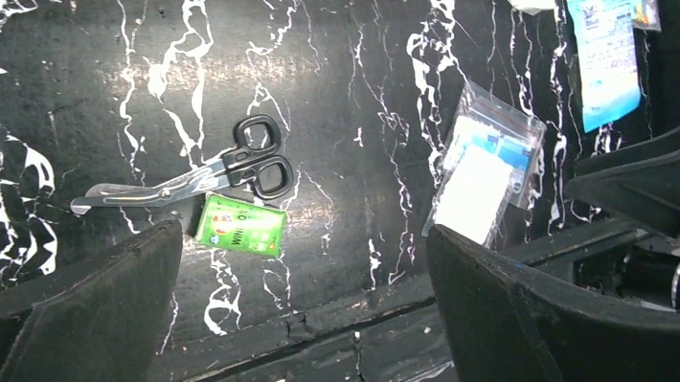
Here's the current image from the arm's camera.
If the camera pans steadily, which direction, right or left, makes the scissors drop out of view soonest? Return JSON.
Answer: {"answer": "right"}
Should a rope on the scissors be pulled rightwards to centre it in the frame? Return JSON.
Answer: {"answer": "yes"}
